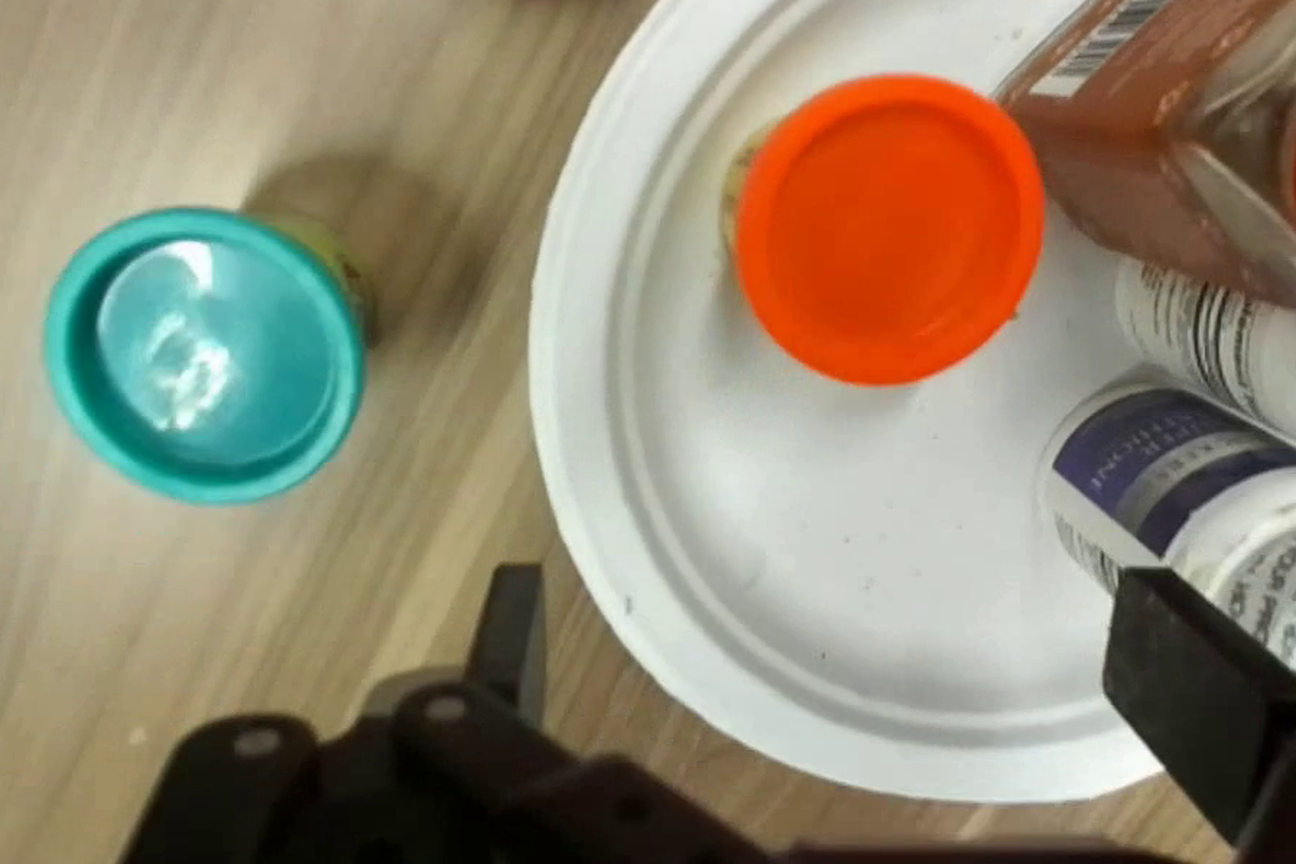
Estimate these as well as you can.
**Suppose the left side of the image were blacked out. Would the orange-lidded tub at 883,226 be hidden?
A) yes B) no**
B)

**If you stood beside the camera facing the same way as the lens, which side is the orange-lidded tub at 883,226 on, right or left?
A) right B) left**
A)

**Is there more horizontal room between the white plate at 843,554 and the right edge of the photo than between it and the left edge?
A) yes B) no**
B)

